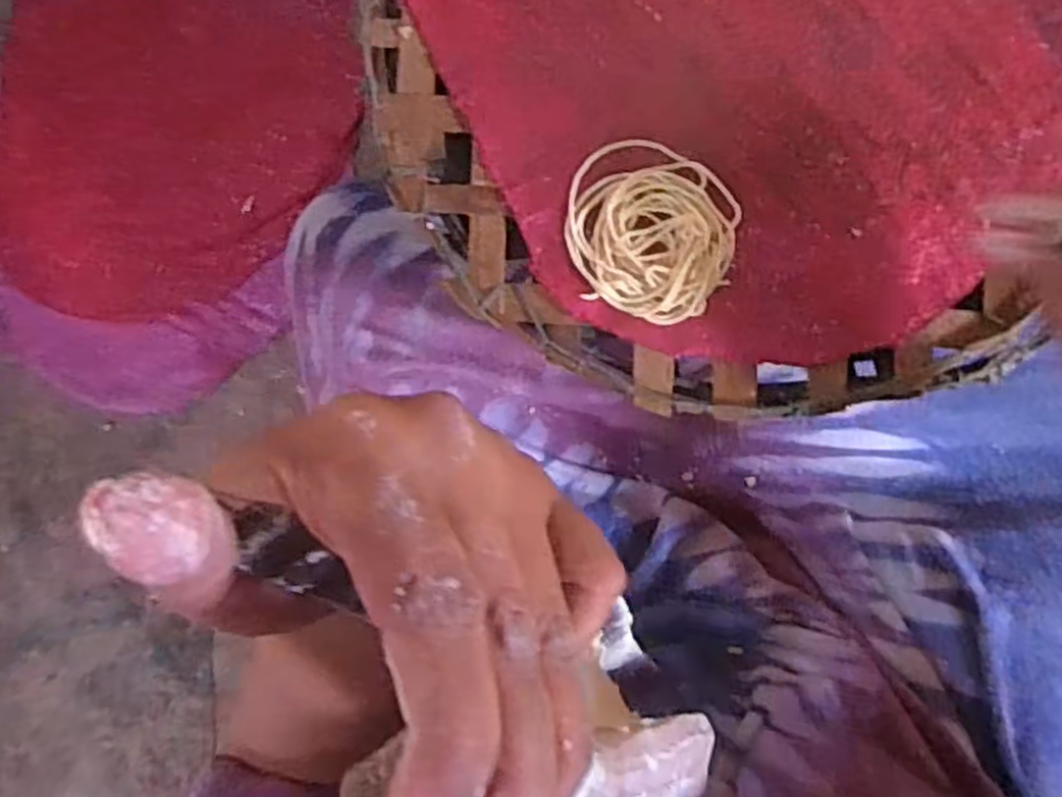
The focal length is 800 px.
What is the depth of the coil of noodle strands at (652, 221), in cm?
38.6
